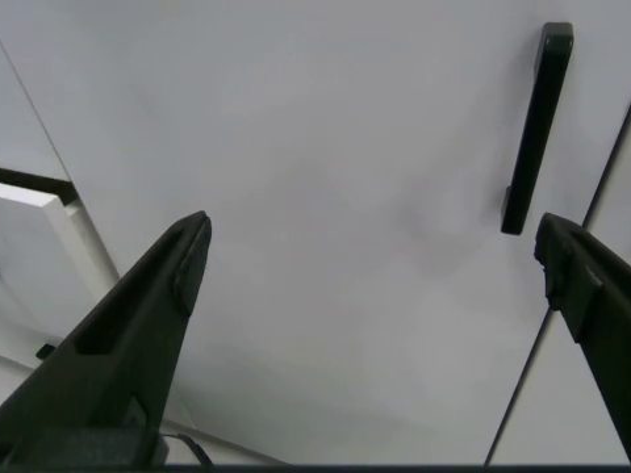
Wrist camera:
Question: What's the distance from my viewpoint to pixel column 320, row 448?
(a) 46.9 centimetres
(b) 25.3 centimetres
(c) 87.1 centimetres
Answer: (a) 46.9 centimetres

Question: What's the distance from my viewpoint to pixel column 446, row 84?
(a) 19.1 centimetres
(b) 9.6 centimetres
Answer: (a) 19.1 centimetres

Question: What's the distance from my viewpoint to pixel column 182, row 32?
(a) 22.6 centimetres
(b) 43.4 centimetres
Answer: (a) 22.6 centimetres

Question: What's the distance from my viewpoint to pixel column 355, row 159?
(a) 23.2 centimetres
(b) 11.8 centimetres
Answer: (a) 23.2 centimetres

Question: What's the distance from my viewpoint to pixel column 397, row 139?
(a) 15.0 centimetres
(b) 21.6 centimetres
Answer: (b) 21.6 centimetres

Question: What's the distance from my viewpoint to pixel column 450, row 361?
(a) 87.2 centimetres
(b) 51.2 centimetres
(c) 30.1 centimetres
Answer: (c) 30.1 centimetres

